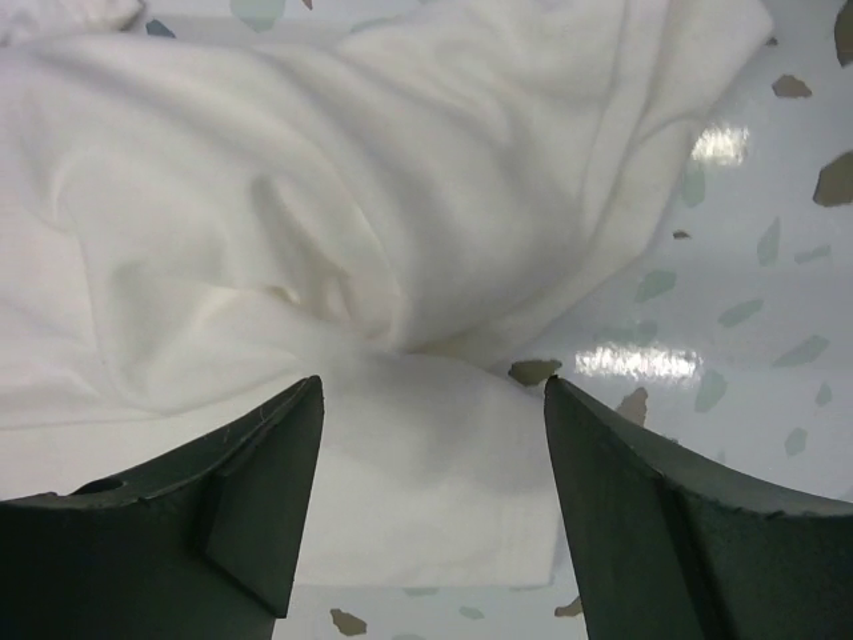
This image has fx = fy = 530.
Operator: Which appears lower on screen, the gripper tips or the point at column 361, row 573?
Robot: the point at column 361, row 573
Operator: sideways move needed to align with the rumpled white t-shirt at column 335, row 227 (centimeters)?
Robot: 3.2 centimeters left
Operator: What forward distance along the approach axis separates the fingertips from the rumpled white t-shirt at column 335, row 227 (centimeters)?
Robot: around 5.5 centimeters
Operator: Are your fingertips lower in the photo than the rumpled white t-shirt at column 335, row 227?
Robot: yes
